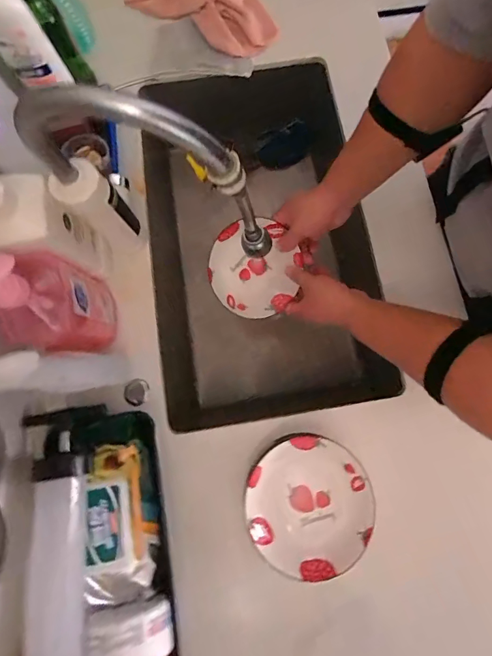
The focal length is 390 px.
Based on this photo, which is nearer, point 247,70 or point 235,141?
point 247,70

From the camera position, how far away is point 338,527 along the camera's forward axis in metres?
0.528

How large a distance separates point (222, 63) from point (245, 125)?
0.142 meters

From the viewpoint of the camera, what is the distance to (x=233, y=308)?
608 mm

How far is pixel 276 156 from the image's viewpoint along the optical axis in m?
0.833

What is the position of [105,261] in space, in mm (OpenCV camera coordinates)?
(-204, -103, 568)

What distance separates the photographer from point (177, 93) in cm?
68.0

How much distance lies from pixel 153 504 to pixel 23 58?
615 millimetres

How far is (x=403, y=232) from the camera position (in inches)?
32.13

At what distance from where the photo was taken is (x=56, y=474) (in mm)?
487

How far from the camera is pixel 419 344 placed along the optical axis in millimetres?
441

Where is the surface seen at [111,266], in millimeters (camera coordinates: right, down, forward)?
(-199, -98, 579)

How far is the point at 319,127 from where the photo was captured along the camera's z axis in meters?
0.774

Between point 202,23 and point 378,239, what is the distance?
1.823 ft

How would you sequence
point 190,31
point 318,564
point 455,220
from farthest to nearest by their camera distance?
point 190,31 > point 318,564 > point 455,220

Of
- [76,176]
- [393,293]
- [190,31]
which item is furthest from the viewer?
[393,293]

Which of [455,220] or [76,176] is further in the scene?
[455,220]

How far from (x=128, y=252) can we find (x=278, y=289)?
0.241m

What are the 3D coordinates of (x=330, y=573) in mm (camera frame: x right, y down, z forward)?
(101, 278, 511)

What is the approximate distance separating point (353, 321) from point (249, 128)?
1.639ft

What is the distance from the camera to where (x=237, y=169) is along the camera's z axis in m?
0.313

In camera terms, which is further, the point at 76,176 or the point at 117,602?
the point at 117,602

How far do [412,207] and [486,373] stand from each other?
548 mm
